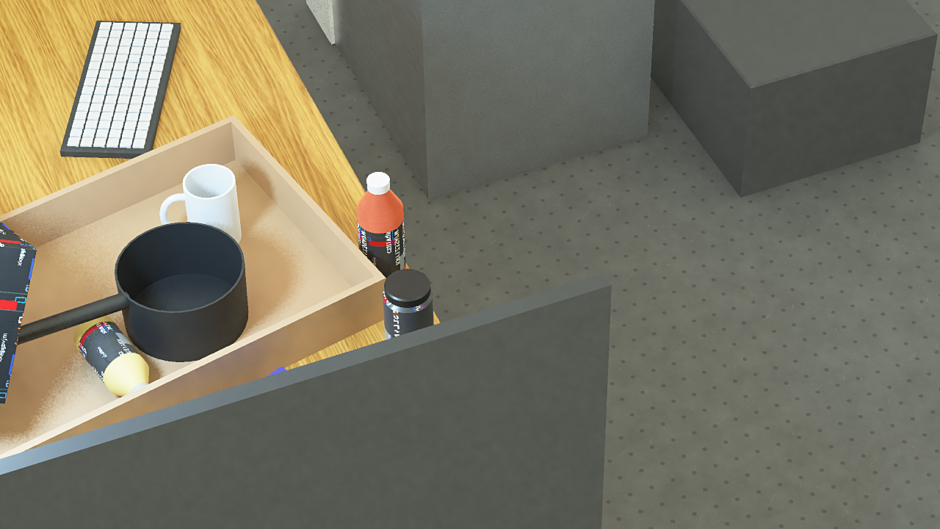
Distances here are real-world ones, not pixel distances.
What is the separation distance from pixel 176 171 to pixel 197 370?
1.412 feet

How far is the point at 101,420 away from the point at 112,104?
2.183 ft

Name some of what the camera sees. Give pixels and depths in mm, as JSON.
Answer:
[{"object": "pot", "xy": [170, 294], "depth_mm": 3093}]

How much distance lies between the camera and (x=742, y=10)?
426.0cm

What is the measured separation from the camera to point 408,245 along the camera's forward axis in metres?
4.217

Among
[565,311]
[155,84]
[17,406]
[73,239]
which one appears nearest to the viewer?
[565,311]

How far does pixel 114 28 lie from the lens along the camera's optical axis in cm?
348.9

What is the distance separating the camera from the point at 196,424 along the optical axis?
2280 mm

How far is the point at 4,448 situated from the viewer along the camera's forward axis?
2906 mm

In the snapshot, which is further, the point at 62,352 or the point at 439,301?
the point at 439,301

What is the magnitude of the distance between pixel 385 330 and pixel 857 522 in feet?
3.727

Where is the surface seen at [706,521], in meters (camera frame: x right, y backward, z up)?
(0.386, -3.744, -0.419)

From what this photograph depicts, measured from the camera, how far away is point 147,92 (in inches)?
133.08

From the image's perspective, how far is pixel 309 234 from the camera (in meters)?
3.159

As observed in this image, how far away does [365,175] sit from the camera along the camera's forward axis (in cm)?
435.6

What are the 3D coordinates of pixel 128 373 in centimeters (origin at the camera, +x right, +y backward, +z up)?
(-43.6, -292.5, -13.9)

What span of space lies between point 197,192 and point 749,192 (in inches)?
57.10

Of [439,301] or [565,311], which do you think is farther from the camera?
[439,301]
